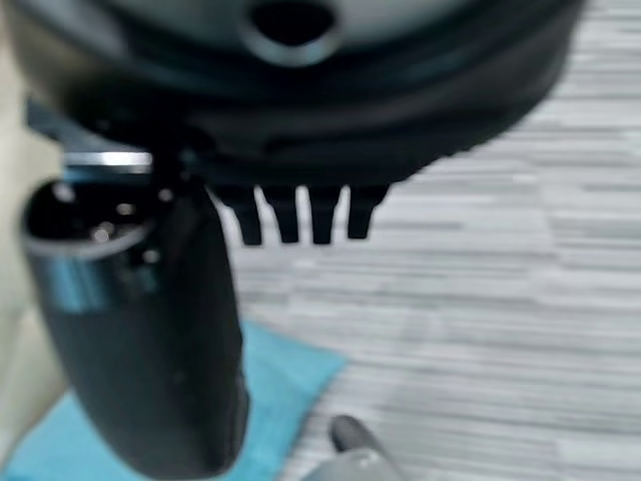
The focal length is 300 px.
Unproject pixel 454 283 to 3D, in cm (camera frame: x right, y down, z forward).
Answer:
(28.8, 7.1, 64.3)

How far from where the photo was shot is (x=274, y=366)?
51.1 cm

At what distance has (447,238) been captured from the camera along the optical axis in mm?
691

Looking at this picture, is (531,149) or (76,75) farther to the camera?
(531,149)

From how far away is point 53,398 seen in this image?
0.506 m

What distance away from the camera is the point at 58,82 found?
0.049 m

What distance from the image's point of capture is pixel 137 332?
0.066m

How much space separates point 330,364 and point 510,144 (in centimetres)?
70.9

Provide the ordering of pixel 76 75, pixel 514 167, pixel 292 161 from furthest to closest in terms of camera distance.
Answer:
pixel 514 167 > pixel 292 161 > pixel 76 75

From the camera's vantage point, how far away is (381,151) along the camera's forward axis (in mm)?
64

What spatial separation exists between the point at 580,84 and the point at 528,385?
83.6cm

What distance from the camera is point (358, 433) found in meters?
0.529

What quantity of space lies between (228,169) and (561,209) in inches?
32.90

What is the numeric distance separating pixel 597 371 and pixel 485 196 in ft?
1.325

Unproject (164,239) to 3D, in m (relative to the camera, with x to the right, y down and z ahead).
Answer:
(-0.032, -0.002, 0.064)

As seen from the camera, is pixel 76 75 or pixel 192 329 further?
pixel 192 329

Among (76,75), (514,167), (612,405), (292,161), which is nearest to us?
(76,75)

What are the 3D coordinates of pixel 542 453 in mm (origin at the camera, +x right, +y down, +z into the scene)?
(364, 332, 489)

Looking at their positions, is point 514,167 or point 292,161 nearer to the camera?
point 292,161

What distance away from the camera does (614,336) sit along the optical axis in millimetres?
549

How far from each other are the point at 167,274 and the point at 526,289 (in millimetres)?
717

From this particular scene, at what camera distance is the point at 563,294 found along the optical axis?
0.599m

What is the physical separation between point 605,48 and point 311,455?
133.0 cm
